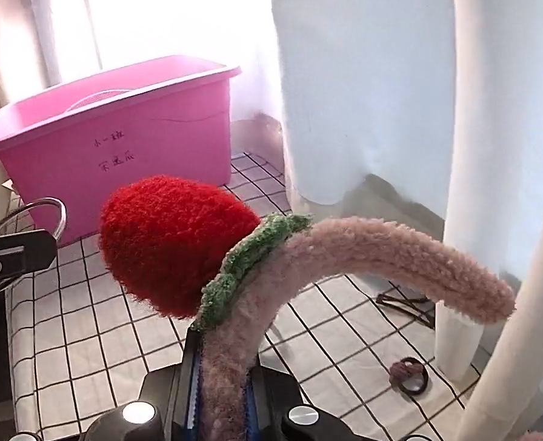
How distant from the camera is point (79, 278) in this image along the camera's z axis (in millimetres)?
418

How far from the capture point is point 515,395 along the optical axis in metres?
0.196

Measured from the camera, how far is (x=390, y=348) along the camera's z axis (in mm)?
332

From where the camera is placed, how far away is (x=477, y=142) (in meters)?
0.212

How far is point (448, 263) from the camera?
98 mm

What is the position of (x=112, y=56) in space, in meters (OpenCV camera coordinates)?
(-0.330, -0.366, 0.701)

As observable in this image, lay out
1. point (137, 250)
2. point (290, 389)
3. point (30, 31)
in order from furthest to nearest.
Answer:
point (30, 31) > point (137, 250) > point (290, 389)

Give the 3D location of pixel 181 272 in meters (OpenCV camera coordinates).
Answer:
(-0.028, 0.016, 0.113)

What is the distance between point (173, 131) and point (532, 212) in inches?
16.74

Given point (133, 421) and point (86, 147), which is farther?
point (86, 147)

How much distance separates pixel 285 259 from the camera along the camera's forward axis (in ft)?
0.332

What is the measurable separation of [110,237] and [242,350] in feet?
0.208

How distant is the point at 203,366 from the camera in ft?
0.310

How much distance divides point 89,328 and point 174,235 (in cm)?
31.0

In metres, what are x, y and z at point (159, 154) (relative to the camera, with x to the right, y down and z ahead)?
(-0.148, -0.091, 0.482)

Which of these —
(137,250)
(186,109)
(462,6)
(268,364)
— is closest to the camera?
(137,250)

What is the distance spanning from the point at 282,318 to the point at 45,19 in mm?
763

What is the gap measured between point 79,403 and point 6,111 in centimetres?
49.2

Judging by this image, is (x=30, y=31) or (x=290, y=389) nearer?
(x=290, y=389)

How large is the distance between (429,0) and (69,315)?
49.5 cm

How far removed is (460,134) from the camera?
0.753 ft

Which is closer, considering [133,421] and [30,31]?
[133,421]

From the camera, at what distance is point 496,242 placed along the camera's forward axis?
226 mm
